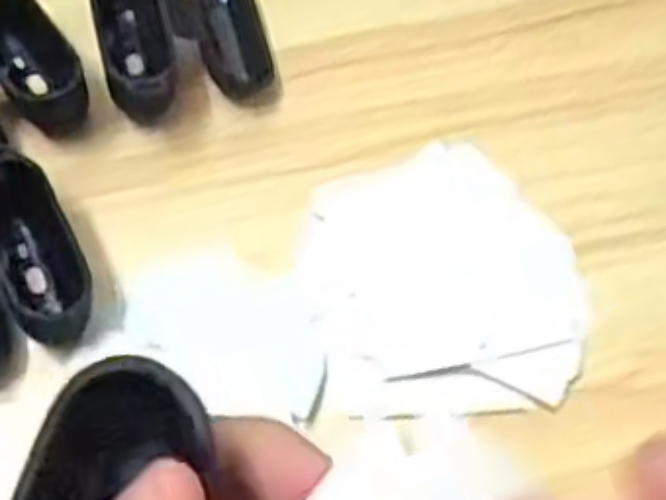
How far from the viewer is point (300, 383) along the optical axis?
0.375 meters

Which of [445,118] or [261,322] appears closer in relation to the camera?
[261,322]

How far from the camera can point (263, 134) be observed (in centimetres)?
42.4

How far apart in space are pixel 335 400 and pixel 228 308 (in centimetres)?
5.2

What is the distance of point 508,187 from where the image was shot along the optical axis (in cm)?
41.4

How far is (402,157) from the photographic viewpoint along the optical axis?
0.423 m

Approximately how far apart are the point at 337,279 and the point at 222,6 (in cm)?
12.1

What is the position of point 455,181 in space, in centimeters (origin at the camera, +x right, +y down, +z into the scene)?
(4.6, -2.6, 41.6)

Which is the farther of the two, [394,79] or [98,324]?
[394,79]

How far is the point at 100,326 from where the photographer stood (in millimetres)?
380

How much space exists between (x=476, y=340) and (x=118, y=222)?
13.7 centimetres

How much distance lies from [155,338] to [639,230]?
0.180m

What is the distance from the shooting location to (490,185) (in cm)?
41.4

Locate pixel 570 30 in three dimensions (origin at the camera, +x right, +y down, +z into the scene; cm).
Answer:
(9.3, -8.6, 43.6)

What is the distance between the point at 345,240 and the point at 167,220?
0.067 metres

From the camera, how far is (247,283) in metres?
0.395

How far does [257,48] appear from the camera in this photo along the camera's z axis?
42.9 cm

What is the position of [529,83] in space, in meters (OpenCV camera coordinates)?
(0.076, -0.065, 0.429)

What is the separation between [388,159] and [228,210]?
0.065 meters

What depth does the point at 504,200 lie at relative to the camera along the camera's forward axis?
1.347 feet

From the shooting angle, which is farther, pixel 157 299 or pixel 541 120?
pixel 541 120
